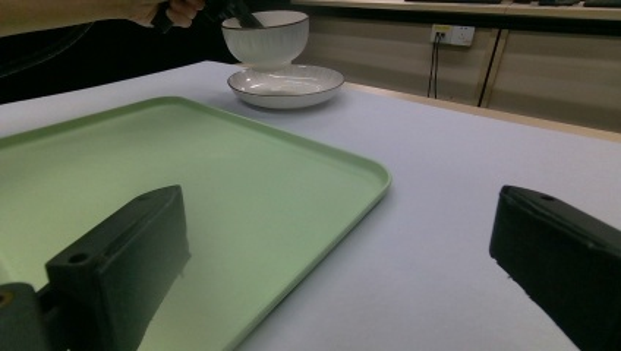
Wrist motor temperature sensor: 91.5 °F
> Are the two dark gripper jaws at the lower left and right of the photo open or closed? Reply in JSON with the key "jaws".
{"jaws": "open"}
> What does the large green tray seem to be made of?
The green tray seems to be made of plastic.
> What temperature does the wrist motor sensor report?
It reports 91.5 °F.
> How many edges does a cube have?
A cube has twelve edges.
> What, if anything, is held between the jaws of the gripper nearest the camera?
Nothing is held between the jaws nearest the camera.
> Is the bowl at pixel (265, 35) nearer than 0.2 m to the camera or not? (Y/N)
N
